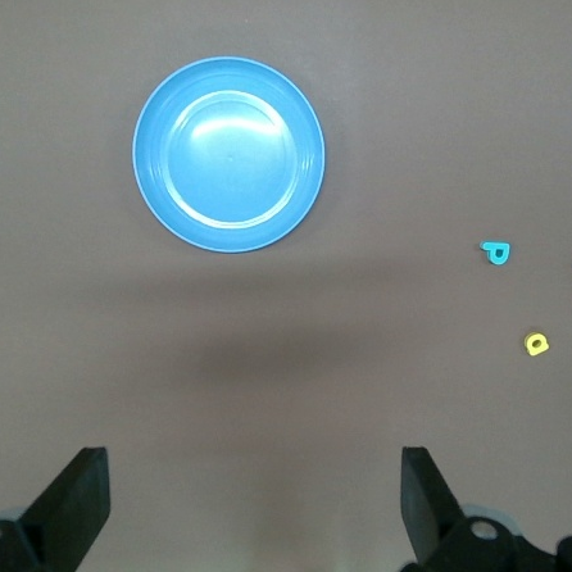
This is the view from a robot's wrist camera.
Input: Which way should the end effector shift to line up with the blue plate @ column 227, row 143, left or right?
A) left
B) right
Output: A)
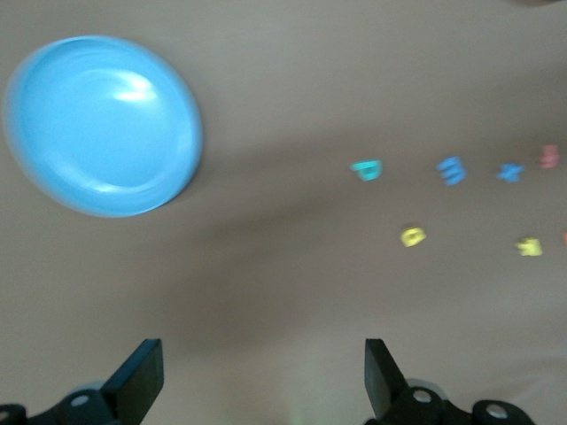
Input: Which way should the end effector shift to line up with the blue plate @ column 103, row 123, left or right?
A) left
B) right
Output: A)
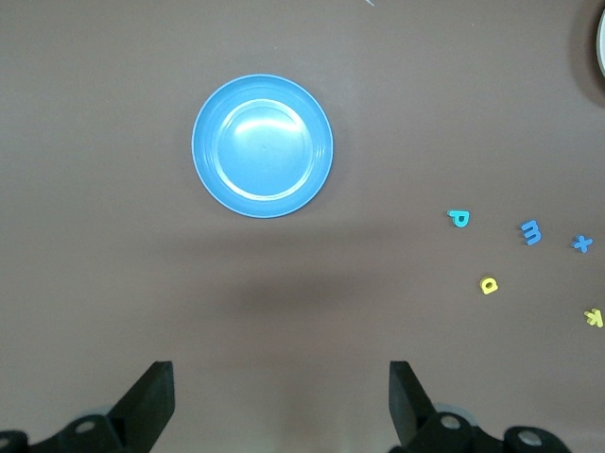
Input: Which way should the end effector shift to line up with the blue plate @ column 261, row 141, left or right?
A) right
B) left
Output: B)
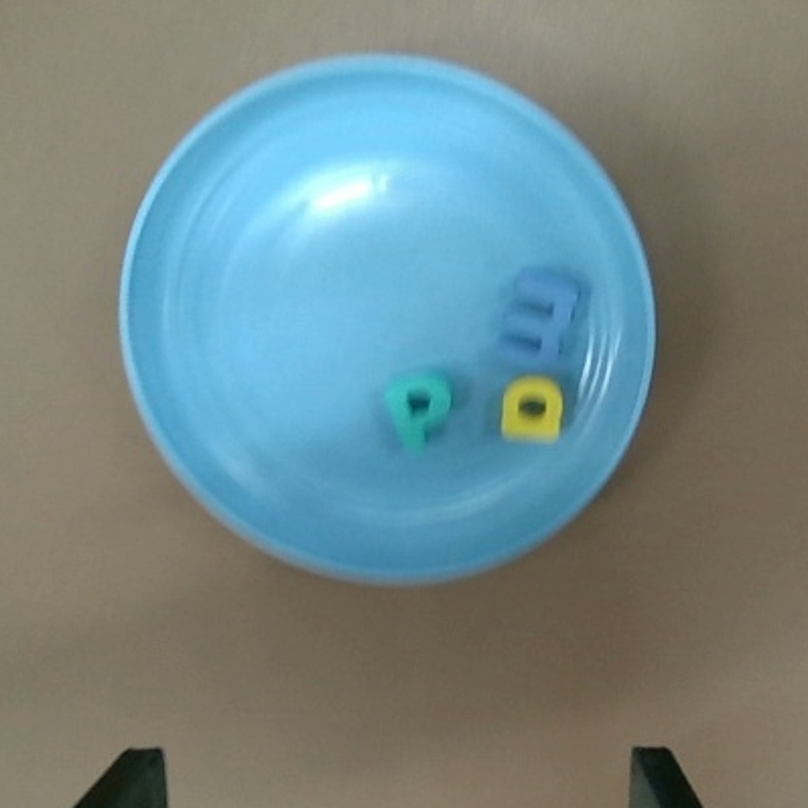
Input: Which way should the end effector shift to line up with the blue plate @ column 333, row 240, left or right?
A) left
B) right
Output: A)
